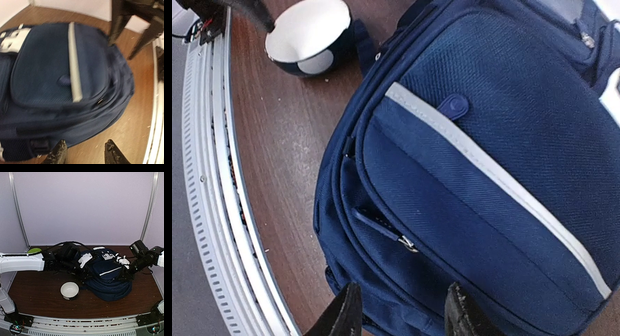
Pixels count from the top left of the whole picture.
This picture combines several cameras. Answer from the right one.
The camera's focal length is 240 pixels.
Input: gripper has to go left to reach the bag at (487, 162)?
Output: No
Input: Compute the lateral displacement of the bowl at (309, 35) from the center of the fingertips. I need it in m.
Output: Maybe 0.127 m to the left.
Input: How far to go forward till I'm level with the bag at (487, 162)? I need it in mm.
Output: 47 mm from the fingertips.
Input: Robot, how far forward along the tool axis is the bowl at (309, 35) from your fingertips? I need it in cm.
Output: 26.4 cm ahead.
